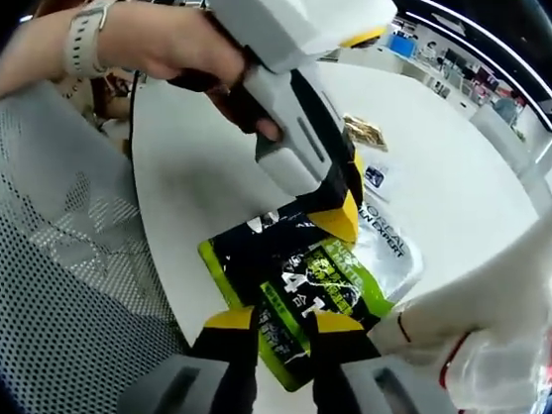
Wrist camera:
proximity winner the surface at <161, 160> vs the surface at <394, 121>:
surface at <161, 160>
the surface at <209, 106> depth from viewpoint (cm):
25.2
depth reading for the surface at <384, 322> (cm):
10.7
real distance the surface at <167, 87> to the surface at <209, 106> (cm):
13.3
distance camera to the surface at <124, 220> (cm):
15.0
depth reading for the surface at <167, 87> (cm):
29.1
